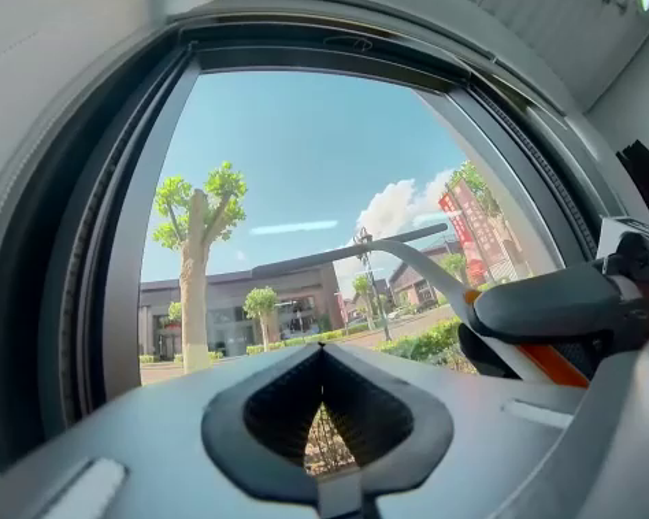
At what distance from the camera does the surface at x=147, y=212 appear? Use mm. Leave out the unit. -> 180
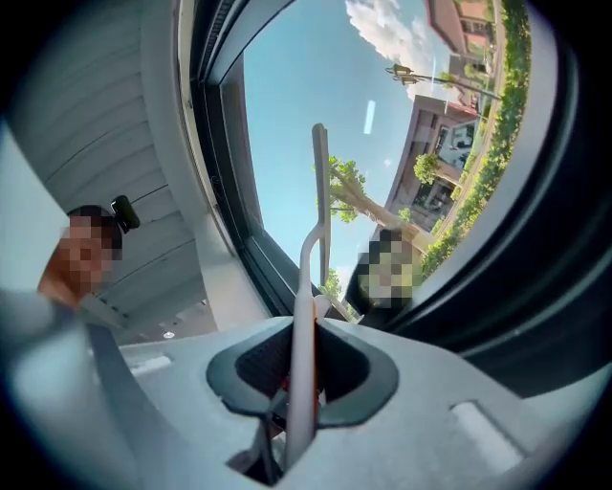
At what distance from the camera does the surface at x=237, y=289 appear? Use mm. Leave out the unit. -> 640
